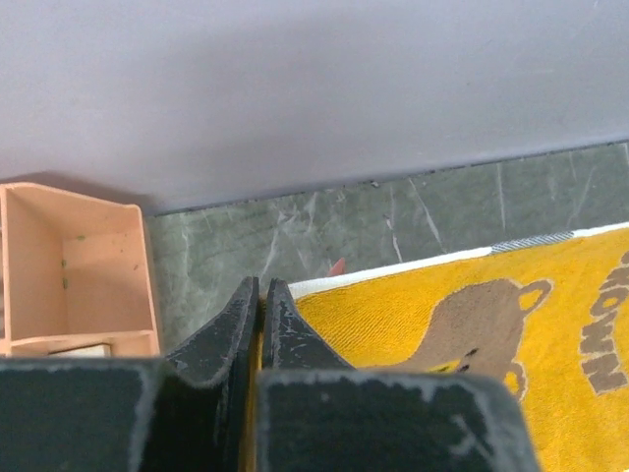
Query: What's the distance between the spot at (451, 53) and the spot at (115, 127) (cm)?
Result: 18.7 centimetres.
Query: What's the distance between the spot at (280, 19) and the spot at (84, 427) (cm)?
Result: 18.4 centimetres.
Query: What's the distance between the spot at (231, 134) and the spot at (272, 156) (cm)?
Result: 4.4 centimetres.
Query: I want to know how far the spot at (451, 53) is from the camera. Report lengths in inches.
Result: 9.4 inches.
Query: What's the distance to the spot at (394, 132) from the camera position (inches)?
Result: 12.2 inches.
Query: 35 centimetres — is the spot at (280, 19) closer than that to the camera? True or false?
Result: True.
